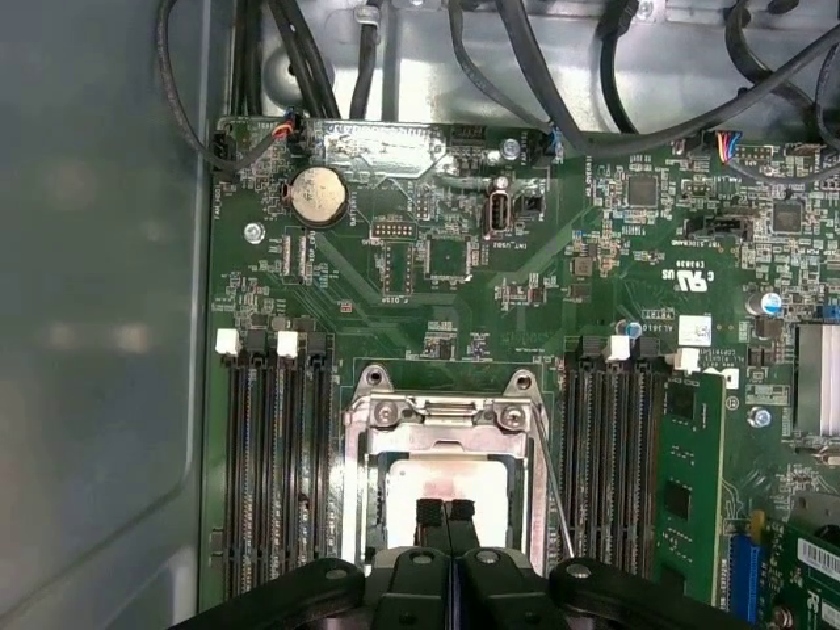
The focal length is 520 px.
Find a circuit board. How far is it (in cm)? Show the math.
Position in the image: (651, 282)
Edge pixels: (208, 364), (796, 364)
Span in pixels = 796 - 208 = 588 px
Real span: about 22.4 cm
Depth = focal length * real span / span in pixels = 520 * 22.4 / 588 = 19.8 cm
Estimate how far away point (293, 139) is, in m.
0.181
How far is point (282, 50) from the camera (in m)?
0.208
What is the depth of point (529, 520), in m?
0.193
